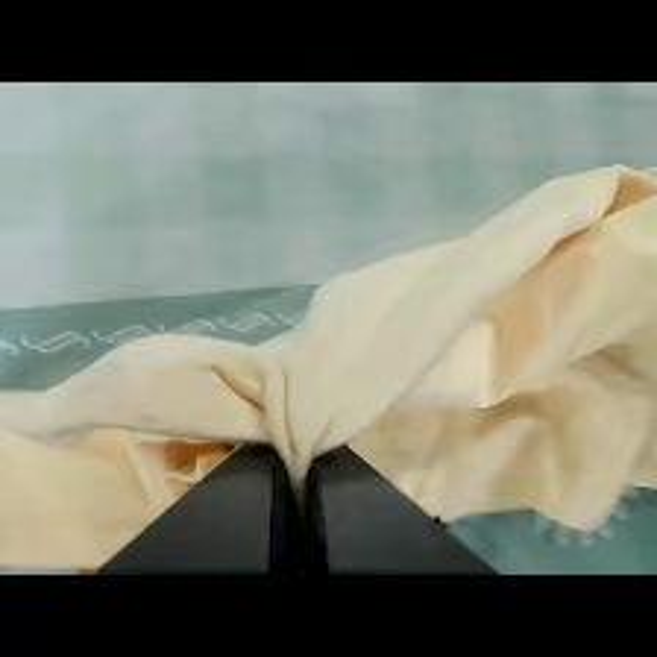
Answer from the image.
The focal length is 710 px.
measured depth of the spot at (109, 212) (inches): 15
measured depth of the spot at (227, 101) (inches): 16
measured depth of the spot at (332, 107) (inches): 17
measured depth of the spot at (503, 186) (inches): 19
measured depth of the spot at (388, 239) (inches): 17
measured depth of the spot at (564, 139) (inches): 20
